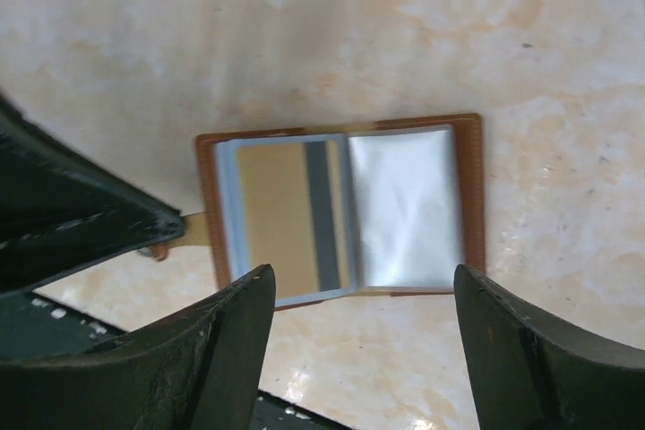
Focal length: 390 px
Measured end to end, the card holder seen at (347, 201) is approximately one hundred fifty-six millimetres.
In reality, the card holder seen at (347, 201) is one hundred one millimetres wide.
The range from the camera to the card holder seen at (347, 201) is two hundred twenty-seven millimetres.
